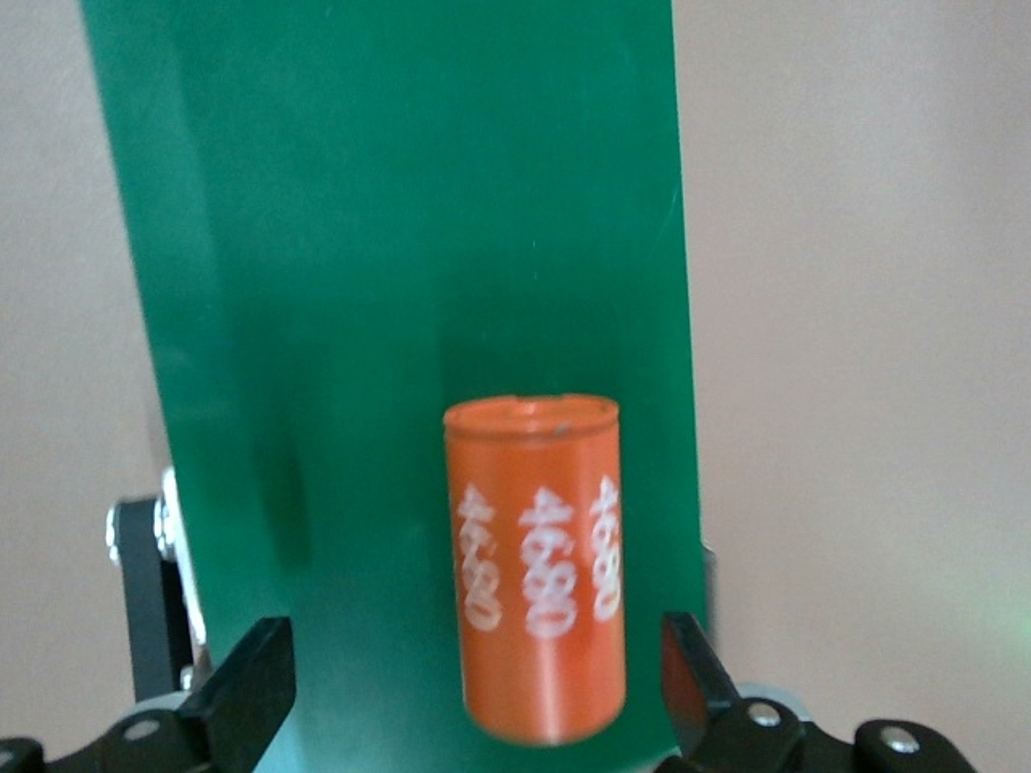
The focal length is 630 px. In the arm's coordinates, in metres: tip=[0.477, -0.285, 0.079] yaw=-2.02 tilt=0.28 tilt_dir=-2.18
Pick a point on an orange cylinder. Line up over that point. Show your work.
Orange cylinder: pixel (537, 569)
Going straight down, the gripper lands at: (481, 629)
Offset right in the picture ≈ 0.009 m
Offset up in the picture ≈ 0.024 m
Picture right, in the arm's axes = (cos(yaw), sin(yaw)) = (cos(-2.02), sin(-2.02)) = (-0.434, -0.901)
Picture up, in the arm's axes = (-sin(yaw), cos(yaw)) = (0.901, -0.434)
Move = offset right × picture right + offset up × picture up = 0.009 × (-0.434, -0.901) + 0.024 × (0.901, -0.434) = (0.018, -0.019) m
Target = tip + move = (0.477, -0.285) + (0.018, -0.019) = (0.495, -0.304) m
Length of the move = √(0.018² + (-0.019)²) = 0.026 m
Already lined up (within 0.02 m)? 0.026 ≥ 0.02, so no
